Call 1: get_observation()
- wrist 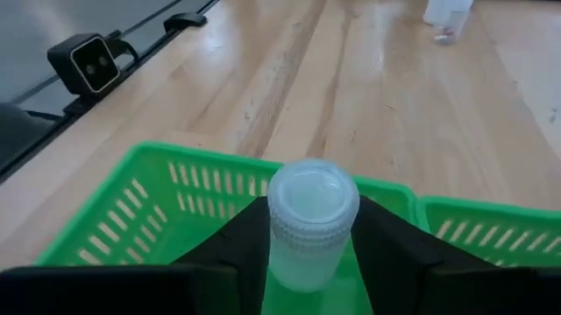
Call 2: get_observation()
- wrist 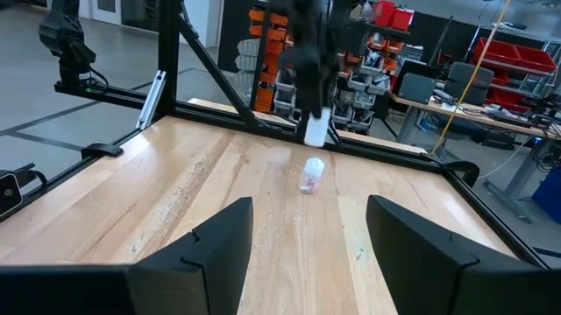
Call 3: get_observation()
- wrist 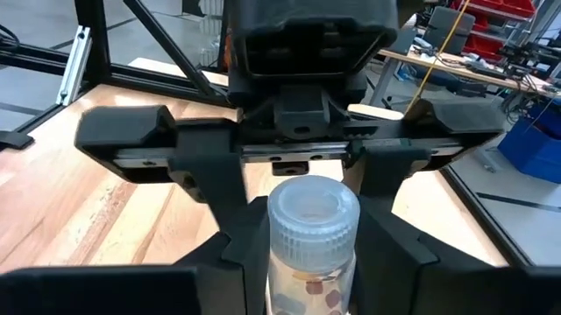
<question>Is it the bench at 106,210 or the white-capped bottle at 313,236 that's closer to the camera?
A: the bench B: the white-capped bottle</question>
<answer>B</answer>
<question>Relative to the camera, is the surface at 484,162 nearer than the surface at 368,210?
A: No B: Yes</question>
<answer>A</answer>
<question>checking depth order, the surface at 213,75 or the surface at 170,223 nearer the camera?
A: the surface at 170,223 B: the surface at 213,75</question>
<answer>A</answer>
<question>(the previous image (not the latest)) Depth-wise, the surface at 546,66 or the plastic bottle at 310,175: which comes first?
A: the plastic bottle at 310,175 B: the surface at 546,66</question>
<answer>A</answer>
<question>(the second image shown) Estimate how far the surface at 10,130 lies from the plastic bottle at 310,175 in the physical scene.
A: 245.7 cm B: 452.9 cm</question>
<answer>A</answer>
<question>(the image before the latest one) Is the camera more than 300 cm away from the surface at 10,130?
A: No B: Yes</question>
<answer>A</answer>
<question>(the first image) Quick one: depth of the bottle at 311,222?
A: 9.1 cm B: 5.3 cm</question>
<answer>A</answer>
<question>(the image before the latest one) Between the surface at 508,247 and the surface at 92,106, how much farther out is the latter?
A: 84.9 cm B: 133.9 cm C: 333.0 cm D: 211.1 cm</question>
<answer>D</answer>
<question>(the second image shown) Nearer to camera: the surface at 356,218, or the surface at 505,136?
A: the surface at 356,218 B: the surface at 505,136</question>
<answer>A</answer>
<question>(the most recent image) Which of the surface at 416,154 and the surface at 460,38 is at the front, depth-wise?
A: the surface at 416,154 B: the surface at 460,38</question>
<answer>A</answer>
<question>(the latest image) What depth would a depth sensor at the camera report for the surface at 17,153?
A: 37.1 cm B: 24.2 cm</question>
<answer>A</answer>
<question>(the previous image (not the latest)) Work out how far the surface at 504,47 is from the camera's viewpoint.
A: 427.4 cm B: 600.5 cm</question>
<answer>A</answer>
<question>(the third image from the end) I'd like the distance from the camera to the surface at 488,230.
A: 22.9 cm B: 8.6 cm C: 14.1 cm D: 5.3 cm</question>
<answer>C</answer>
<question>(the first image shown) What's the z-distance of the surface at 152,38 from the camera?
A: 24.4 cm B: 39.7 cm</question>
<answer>B</answer>
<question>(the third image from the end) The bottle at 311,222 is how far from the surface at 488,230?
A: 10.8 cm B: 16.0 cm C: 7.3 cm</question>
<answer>A</answer>
